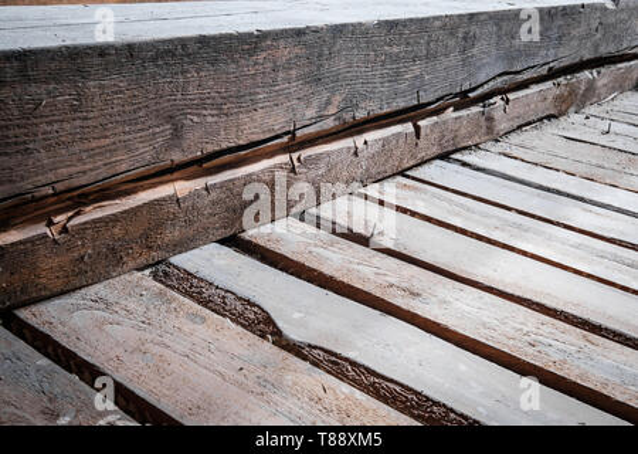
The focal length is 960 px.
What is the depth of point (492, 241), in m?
1.34
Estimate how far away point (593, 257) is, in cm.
130.5
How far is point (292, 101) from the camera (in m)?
1.29
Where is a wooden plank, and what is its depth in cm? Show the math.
Location: (383, 342)
Opposite edges: (175, 257), (608, 423)
Size in the image = sqrt((608 - 175)^2 + (423 - 257)^2) = 464 px
Actual size: about 52.0 cm
Distance from the camera = focal length * actual size / size in the image = 960 * 52.0 / 464 = 107.6 cm
